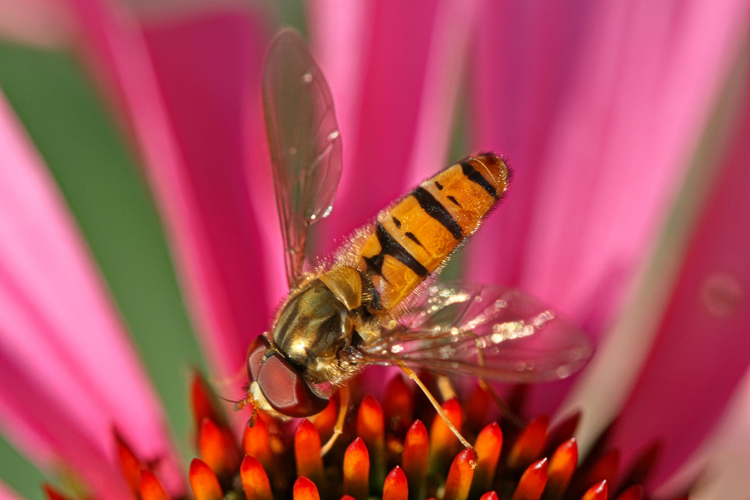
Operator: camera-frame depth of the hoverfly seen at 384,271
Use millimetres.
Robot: It's 44mm away.
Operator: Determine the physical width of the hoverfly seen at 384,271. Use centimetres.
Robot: About 1.1cm, judging by the image.
